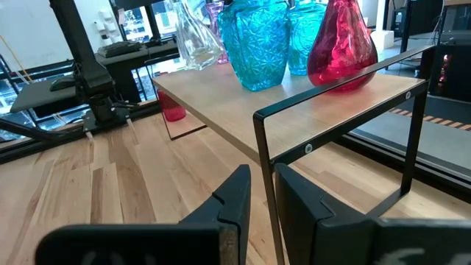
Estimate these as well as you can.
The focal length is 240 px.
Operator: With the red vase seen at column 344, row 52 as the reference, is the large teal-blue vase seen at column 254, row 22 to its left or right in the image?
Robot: left
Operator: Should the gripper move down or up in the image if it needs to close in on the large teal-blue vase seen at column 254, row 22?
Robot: up
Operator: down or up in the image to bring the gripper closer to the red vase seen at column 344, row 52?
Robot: up
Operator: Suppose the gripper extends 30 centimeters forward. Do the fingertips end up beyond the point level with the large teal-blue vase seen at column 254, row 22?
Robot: yes
